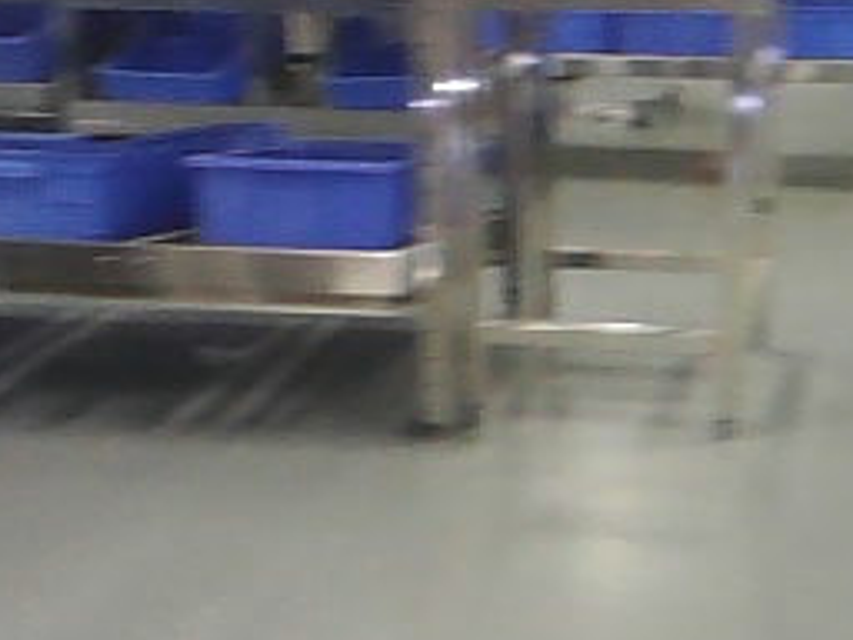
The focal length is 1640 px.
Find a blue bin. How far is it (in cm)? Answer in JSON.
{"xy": [328, 191], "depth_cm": 273.3}
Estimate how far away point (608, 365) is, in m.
3.326
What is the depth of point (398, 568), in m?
2.417
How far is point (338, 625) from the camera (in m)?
2.239
